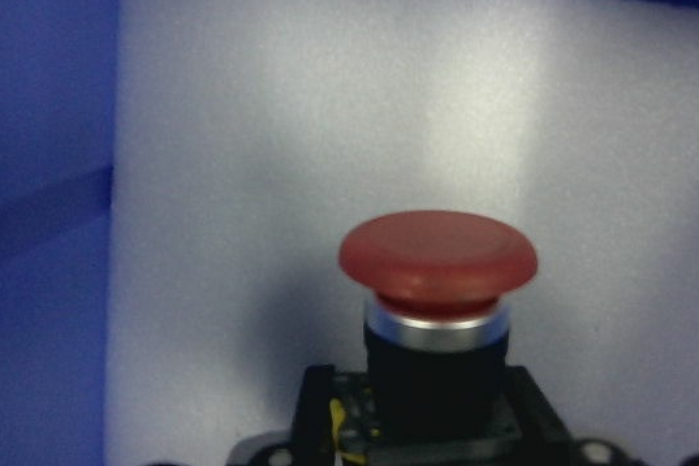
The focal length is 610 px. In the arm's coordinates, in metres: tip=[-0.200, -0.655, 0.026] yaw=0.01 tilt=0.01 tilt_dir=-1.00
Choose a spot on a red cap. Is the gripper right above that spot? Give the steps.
Red cap: at (431, 263)
Spot straight below the gripper: (416, 402)
Error right in the image ≈ 0.001 m
Error up in the image ≈ 0.045 m
Image right, in the arm's axes = (cos(yaw), sin(yaw)) = (cos(0.01), sin(0.01)) = (1.000, 0.010)
Image up, in the arm's axes = (-sin(yaw), cos(yaw)) = (-0.010, 1.000)
Move = error right × image right + error up × image up = 0.001 × (1.000, 0.010) + 0.045 × (-0.010, 1.000) = (0.001, 0.045) m
New position = tip + move = (-0.200, -0.655) + (0.001, 0.045) = (-0.199, -0.610) m
Distance to move = √(0.001² + 0.045²) = 0.045 m
Lined up (within 0.02 m)? 0.045 ≥ 0.02, so no
